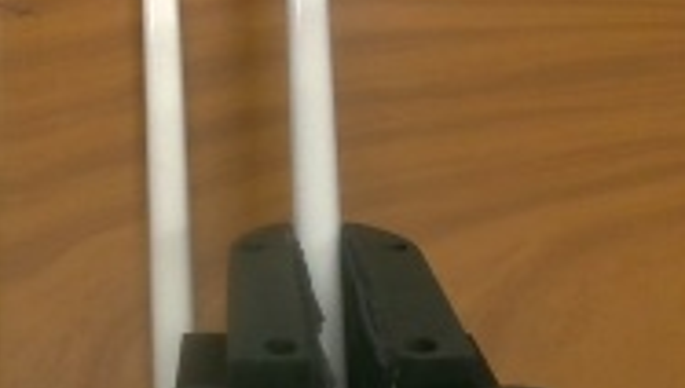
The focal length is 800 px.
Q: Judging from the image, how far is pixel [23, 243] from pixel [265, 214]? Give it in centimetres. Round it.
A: Between pixel [23, 243] and pixel [265, 214], the distance is 4 cm.
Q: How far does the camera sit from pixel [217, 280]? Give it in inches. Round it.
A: From the viewpoint of this photo, pixel [217, 280] is 5 in away.
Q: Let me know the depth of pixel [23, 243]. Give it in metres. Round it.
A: The z-distance from the camera to pixel [23, 243] is 0.12 m.
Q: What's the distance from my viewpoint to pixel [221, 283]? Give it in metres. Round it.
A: The distance between the lens and pixel [221, 283] is 0.12 m.
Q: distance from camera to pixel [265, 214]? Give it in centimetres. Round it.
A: Looking through the camera, pixel [265, 214] is about 13 cm away.
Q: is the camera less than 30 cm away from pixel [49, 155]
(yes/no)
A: yes
